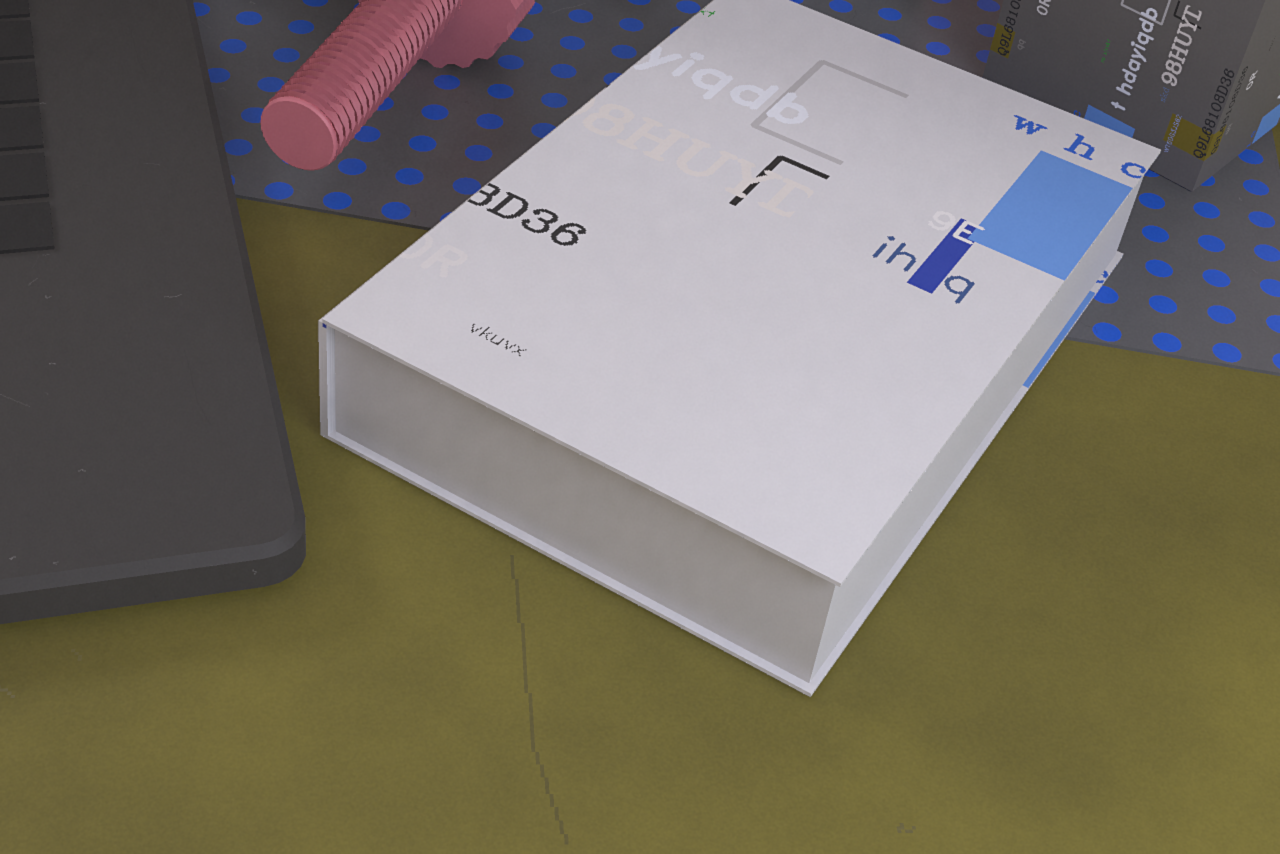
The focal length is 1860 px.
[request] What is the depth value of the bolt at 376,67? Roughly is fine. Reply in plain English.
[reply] The bolt at 376,67 lies at roughly 44 centimeters from the camera.
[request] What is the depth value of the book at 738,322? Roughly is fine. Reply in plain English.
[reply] The book at 738,322 lies at roughly 38 centimeters from the camera.
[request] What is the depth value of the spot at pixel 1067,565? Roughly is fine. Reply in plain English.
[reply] The spot at pixel 1067,565 lies at roughly 39 centimeters from the camera.
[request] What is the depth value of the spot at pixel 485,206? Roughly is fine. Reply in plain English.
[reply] The spot at pixel 485,206 lies at roughly 40 centimeters from the camera.
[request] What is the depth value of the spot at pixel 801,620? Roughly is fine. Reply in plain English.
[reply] The spot at pixel 801,620 lies at roughly 35 centimeters from the camera.
